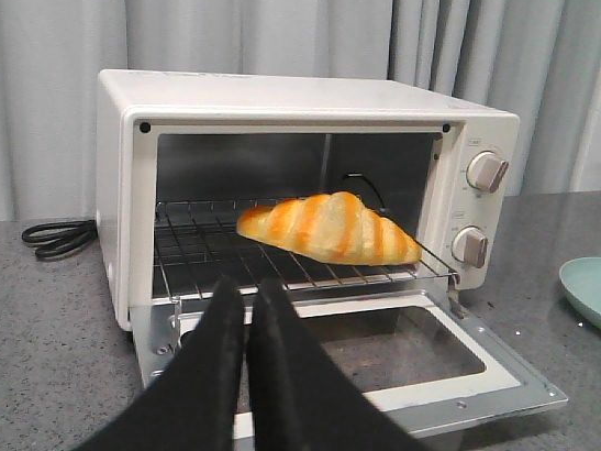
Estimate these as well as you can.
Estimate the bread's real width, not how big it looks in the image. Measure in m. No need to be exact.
0.06 meters
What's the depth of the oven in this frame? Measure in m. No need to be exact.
0.60 meters
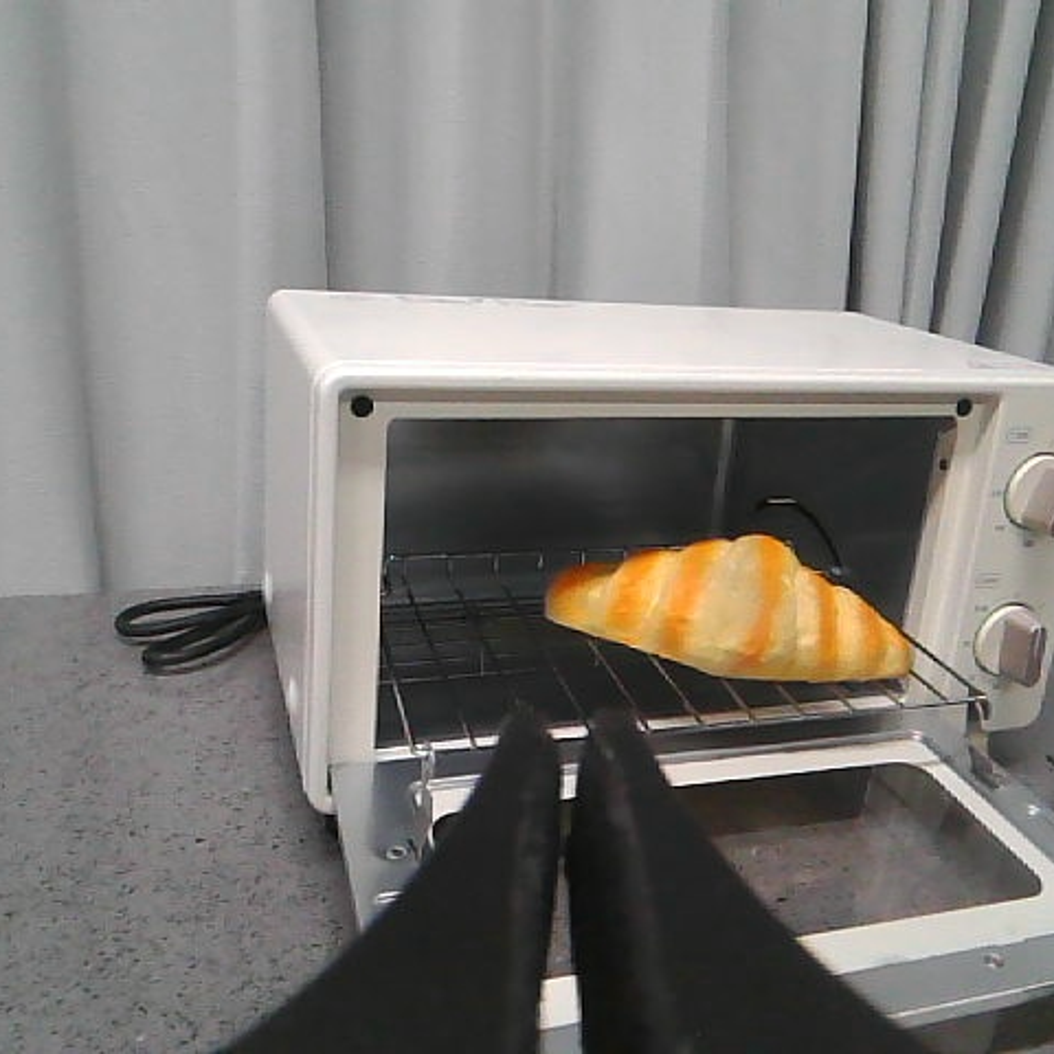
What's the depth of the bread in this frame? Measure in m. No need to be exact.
0.44 meters
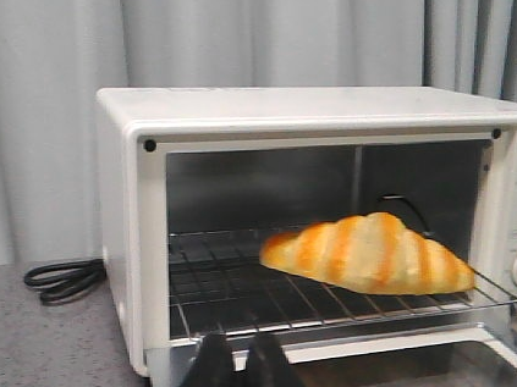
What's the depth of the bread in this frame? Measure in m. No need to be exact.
0.43 meters
